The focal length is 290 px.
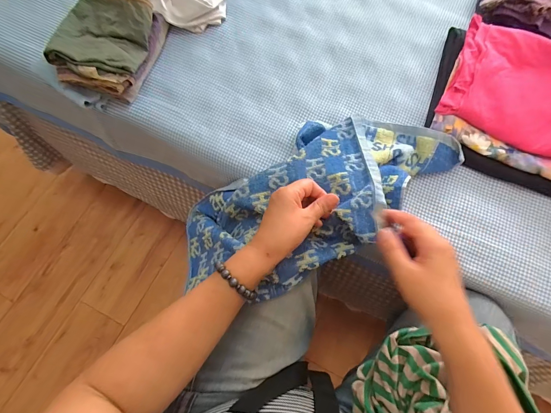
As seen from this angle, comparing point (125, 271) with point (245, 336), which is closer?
point (245, 336)

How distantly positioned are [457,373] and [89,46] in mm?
614

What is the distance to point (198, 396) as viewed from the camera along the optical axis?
37.1 cm

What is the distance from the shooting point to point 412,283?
28.1 centimetres

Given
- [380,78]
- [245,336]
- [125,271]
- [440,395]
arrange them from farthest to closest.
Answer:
[125,271], [380,78], [245,336], [440,395]

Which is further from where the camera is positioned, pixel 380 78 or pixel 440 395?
pixel 380 78

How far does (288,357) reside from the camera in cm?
41.3

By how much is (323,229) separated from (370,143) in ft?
0.526

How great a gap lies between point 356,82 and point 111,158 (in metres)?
0.516

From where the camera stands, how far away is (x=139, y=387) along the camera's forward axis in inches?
11.27

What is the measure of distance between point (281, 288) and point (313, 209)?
0.115 meters

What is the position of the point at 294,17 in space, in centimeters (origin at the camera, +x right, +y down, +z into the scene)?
(3.8, -34.6, 54.2)

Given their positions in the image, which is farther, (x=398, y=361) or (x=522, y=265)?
(x=522, y=265)

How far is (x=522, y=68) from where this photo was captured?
1.453ft

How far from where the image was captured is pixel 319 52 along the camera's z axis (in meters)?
0.520

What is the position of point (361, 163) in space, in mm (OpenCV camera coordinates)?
(123, -61, 411)

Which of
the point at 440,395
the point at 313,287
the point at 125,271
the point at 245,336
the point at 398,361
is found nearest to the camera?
the point at 440,395

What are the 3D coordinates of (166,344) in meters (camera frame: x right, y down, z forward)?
(-0.110, 0.141, 0.306)

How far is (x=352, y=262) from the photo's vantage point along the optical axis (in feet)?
1.839

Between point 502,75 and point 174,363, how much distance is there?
1.938 feet

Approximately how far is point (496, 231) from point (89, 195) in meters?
1.073

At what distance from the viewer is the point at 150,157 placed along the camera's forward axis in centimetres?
56.0

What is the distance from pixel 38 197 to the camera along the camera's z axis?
3.232ft
